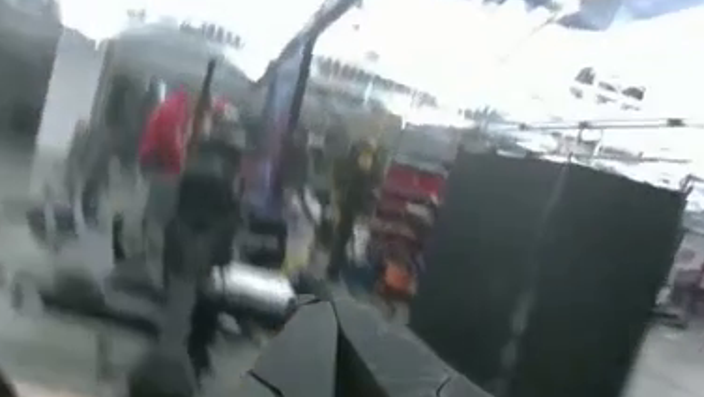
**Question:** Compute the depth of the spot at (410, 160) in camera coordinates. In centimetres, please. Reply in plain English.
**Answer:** The spot at (410, 160) is at a depth of 478.6 cm.

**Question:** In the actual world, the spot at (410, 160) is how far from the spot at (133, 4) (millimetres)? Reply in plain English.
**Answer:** The segment joining the spot at (410, 160) and the spot at (133, 4) has a length of 2304 mm.

